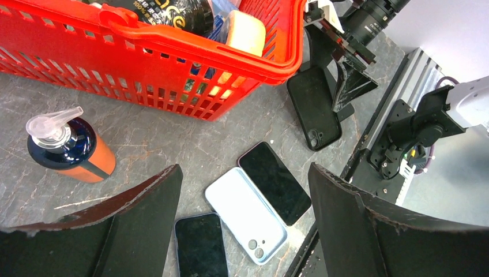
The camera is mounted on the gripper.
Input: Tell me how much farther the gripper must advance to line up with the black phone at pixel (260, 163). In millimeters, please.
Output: 166 mm
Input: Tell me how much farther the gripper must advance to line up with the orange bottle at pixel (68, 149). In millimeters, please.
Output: 60 mm
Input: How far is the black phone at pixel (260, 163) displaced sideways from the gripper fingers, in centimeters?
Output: right: 2.3 cm
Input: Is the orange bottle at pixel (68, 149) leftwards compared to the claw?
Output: yes
